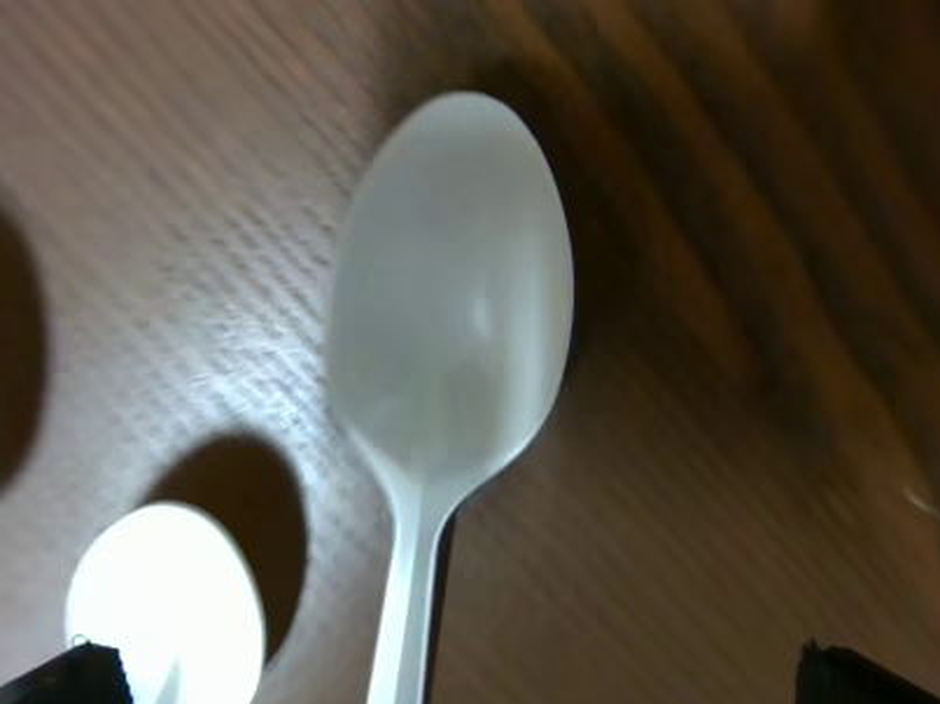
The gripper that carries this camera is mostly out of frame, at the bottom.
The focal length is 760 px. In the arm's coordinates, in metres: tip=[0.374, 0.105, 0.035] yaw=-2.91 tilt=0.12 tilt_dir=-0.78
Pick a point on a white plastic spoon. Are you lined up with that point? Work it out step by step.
White plastic spoon: at (164, 604)
Spot straight below the gripper: (463, 518)
Offset right in the picture ≈ -0.057 m
Offset up in the picture ≈ -0.021 m
Picture right, in the arm's axes = (cos(yaw), sin(yaw)) = (cos(-2.91), sin(-2.91)) = (-0.973, -0.230)
Picture up, in the arm's axes = (-sin(yaw), cos(yaw)) = (0.230, -0.973)
Move = offset right × picture right + offset up × picture up = -0.057 × (-0.973, -0.230) + (-0.021) × (0.230, -0.973) = (0.051, 0.034) m
Target = tip + move = (0.374, 0.105) + (0.051, 0.034) = (0.425, 0.139) m
Distance to move = √(0.051² + 0.034²) = 0.061 m
Lined up (within 0.02 m)? 0.061 ≥ 0.02, so no
